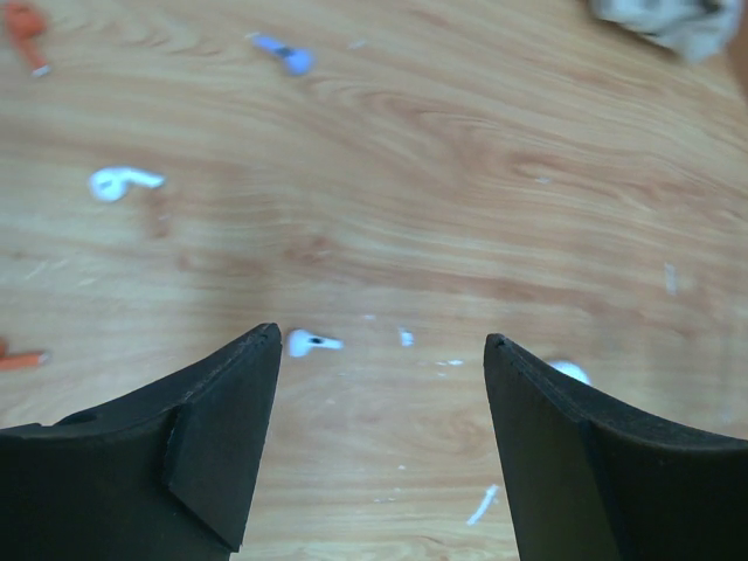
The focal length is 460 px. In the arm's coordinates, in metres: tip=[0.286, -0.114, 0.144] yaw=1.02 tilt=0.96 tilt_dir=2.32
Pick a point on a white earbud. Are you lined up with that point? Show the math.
White earbud: at (110, 184)
Where the gripper would land if it went straight down: (302, 321)
Gap right in the image ≈ -0.105 m
Gap up in the image ≈ 0.072 m
Image right, in the arm's axes = (cos(yaw), sin(yaw)) = (cos(1.02), sin(1.02)) = (0.523, 0.852)
Image up, in the arm's axes = (-sin(yaw), cos(yaw)) = (-0.852, 0.523)
Move = gap right * image right + gap up * image up = -0.105 * (0.523, 0.852) + 0.072 * (-0.852, 0.523) = (-0.116, -0.052) m
Goal = tip + move = (0.286, -0.114) + (-0.116, -0.052) = (0.170, -0.166) m
Length of the move = sqrt((-0.116)^2 + (-0.052)^2) = 0.127 m
Lined up (within 0.02 m)? 0.127 >= 0.02, so no
